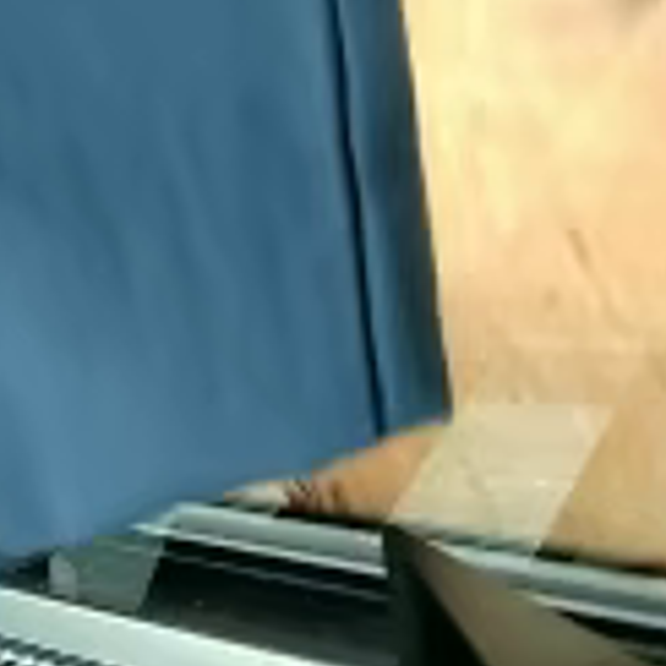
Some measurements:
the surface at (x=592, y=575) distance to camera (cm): 25.2
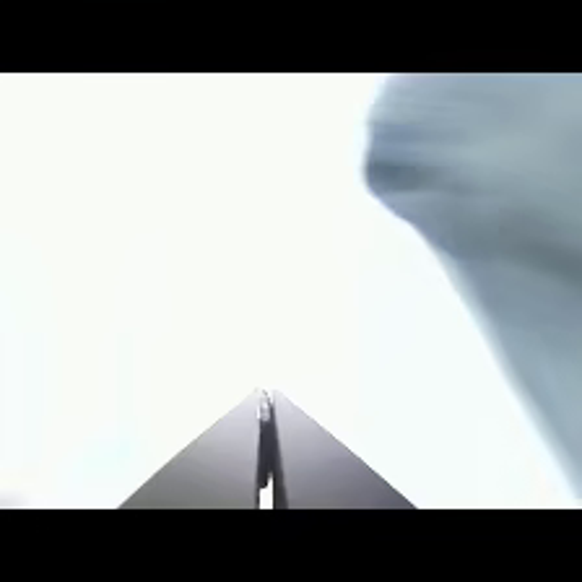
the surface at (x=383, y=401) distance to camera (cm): 32.4
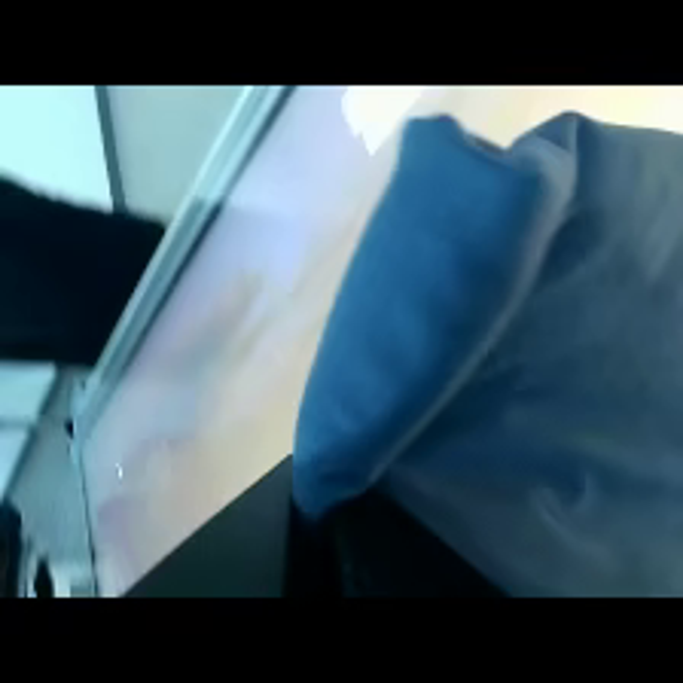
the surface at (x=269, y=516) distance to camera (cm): 12.8
